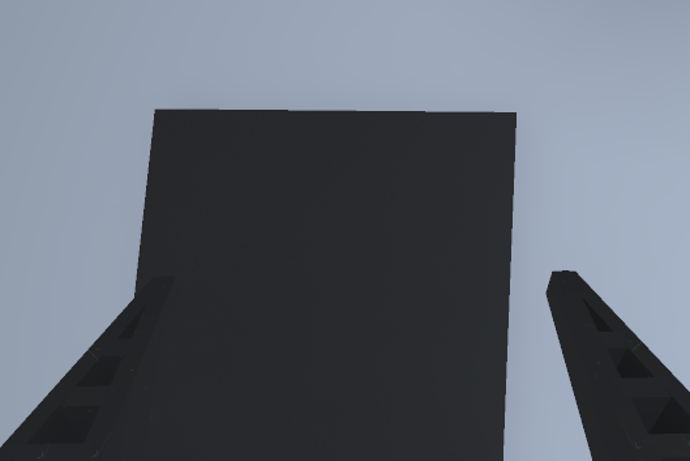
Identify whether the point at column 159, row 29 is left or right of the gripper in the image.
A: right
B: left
B
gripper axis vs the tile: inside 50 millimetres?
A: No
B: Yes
B
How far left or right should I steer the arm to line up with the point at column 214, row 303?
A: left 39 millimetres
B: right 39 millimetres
A
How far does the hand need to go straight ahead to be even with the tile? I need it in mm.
12 millimetres
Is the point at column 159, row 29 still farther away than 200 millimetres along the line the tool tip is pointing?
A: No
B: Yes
A
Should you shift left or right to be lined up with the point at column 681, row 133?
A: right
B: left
A
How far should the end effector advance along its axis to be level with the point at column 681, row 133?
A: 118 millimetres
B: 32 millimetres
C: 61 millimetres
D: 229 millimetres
B
